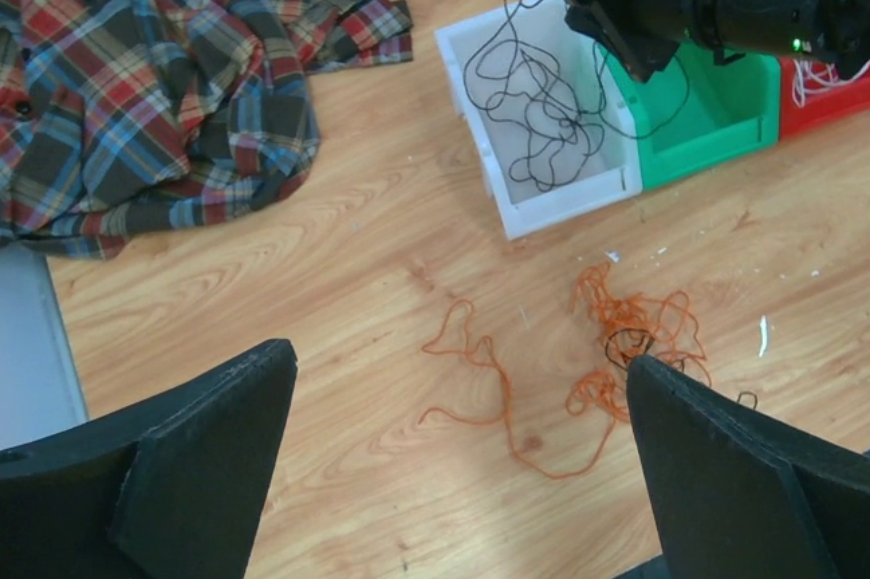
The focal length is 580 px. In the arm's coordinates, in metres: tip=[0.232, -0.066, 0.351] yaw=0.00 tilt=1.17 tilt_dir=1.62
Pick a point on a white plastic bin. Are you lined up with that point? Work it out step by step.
White plastic bin: pixel (531, 209)
Spot straight below the gripper: (508, 428)
Offset right in the image ≈ 0.022 m
Offset up in the image ≈ 0.171 m
Image right, in the arm's axes = (cos(yaw), sin(yaw)) = (cos(0.00), sin(0.00)) = (1.000, 0.000)
Image up, in the arm's axes = (-sin(yaw), cos(yaw)) = (0.000, 1.000)
Move = offset right × image right + offset up × image up = 0.022 × (1.000, 0.000) + 0.171 × (0.000, 1.000) = (0.022, 0.171) m
New position = tip + move = (0.232, -0.066) + (0.022, 0.171) = (0.254, 0.105) m
Distance to move = √(0.022² + 0.171²) = 0.172 m
Lined up (within 0.02 m)? 0.172 ≥ 0.02, so no
